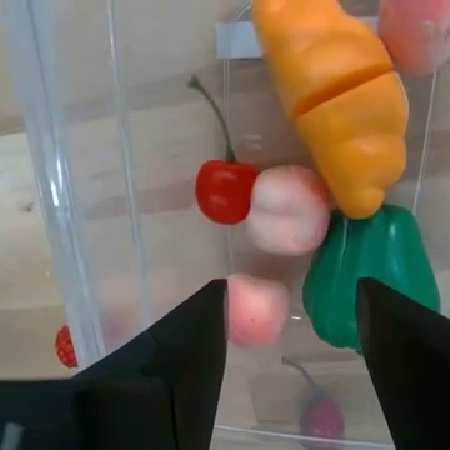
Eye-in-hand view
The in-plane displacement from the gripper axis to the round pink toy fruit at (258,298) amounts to 1cm left and 3cm down.
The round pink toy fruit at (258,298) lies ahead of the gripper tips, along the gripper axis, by 4cm.
